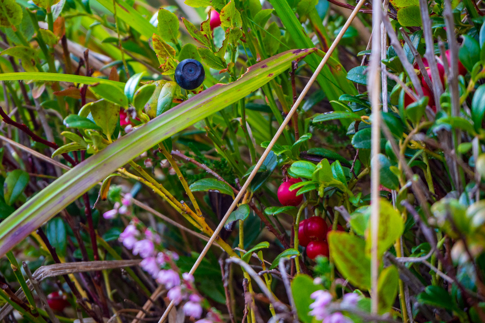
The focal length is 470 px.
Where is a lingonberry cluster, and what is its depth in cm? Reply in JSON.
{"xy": [441, 79], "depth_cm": 12.7}
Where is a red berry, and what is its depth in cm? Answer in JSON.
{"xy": [426, 94], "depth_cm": 12.8}
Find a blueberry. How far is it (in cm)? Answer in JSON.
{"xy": [189, 74], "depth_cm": 14.2}
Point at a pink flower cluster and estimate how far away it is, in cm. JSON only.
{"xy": [119, 208], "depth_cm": 10.9}
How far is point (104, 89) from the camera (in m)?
0.119
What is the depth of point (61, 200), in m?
0.124
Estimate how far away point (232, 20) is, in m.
0.144
